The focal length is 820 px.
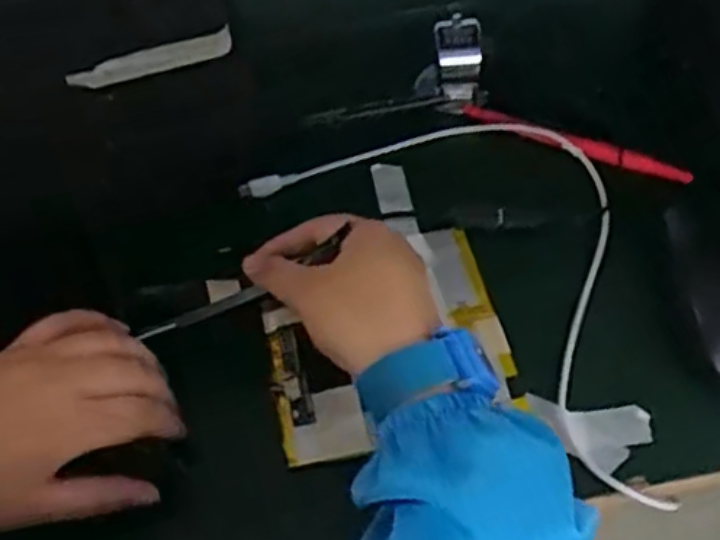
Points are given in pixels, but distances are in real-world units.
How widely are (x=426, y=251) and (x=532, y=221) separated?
6.7 centimetres

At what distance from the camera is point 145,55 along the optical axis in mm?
427

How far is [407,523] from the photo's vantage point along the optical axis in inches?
12.20

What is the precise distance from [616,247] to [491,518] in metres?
0.229

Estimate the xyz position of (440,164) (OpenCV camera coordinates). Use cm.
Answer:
(5.1, -6.7, 51.5)

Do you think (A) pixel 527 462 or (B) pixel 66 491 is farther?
(B) pixel 66 491

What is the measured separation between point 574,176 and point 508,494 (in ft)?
0.830

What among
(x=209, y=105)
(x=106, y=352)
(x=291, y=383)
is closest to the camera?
(x=106, y=352)

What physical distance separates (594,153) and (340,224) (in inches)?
7.61

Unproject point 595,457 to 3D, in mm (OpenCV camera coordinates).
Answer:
(114, 91, 402)

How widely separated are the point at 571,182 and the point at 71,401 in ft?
1.018

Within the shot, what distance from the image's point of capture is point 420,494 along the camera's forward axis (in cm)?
30.5

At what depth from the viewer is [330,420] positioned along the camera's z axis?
421 millimetres

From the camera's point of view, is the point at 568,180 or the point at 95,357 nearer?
the point at 95,357

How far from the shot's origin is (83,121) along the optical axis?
45.7 cm

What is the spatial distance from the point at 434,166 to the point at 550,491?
25.7cm

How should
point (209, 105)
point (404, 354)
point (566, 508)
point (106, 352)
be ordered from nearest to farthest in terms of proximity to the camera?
1. point (566, 508)
2. point (404, 354)
3. point (106, 352)
4. point (209, 105)

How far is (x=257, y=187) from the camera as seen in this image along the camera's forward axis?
0.516 meters

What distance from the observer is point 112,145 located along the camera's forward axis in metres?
0.475

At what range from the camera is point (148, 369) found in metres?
0.384

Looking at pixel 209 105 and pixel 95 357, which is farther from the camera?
pixel 209 105

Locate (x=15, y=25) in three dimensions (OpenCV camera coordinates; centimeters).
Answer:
(-19.5, -13.8, 45.5)

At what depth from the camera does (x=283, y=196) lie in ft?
1.715
